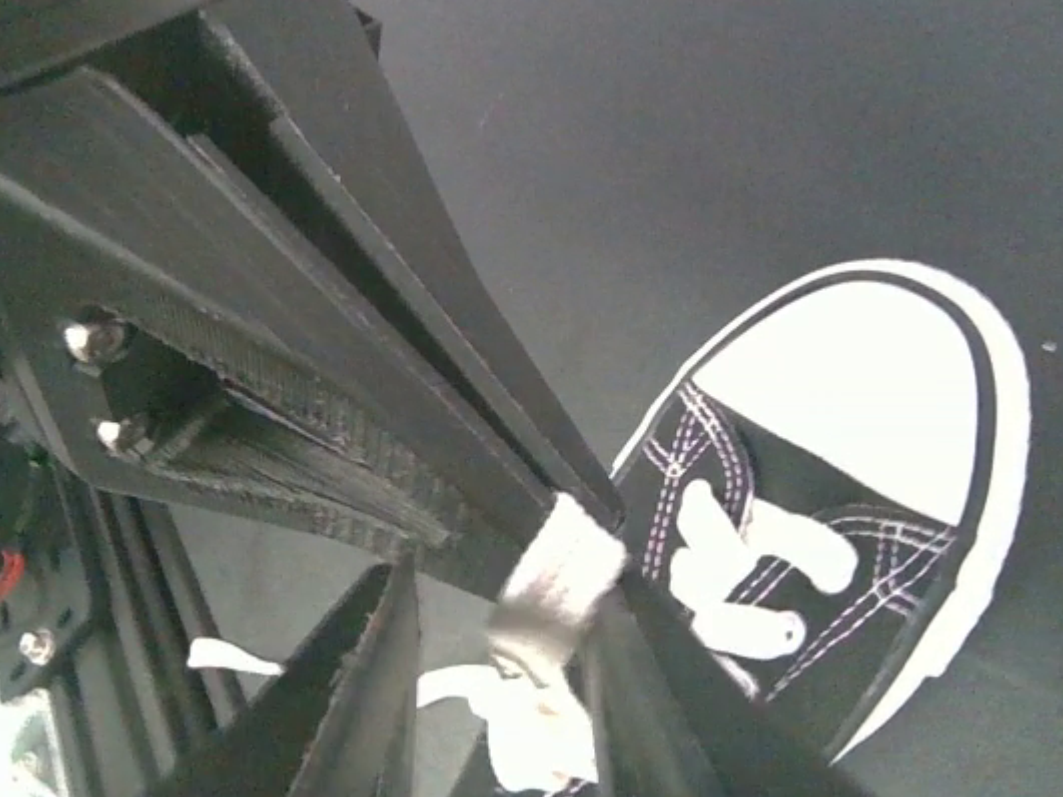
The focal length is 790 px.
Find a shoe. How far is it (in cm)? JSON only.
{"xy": [823, 475], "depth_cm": 17.5}
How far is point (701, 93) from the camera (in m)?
0.286
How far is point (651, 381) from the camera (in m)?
0.254
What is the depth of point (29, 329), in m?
0.091
